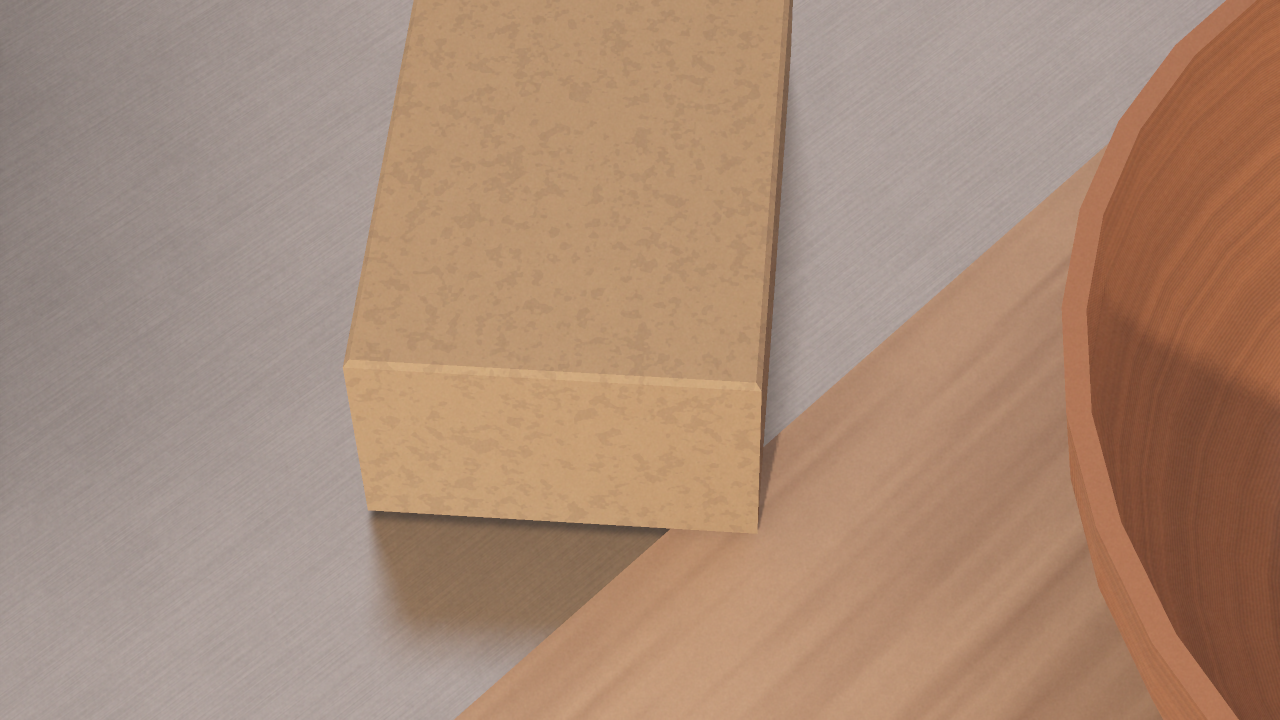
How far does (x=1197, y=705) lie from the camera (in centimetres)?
28.8

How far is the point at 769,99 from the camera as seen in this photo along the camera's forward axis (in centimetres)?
38.4

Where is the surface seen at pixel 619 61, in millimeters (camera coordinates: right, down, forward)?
(-3, -44, 389)

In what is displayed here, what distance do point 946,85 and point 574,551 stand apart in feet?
0.355

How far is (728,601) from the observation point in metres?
0.373

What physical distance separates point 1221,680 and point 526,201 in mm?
115

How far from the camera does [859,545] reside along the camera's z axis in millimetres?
379

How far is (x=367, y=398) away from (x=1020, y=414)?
3.88 inches

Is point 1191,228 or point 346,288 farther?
point 346,288

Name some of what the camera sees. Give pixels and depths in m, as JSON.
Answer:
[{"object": "box", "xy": [575, 263], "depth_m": 0.365}]

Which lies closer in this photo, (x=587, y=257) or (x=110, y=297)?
(x=587, y=257)

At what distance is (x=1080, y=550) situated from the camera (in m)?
0.377

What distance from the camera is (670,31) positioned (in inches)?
15.44

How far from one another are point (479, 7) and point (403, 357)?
2.61 inches

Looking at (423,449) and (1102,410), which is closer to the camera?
(1102,410)

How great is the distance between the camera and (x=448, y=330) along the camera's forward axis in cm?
35.9

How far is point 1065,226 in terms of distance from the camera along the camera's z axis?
0.414 metres

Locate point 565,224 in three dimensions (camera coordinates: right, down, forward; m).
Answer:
(-0.010, -0.019, 0.370)
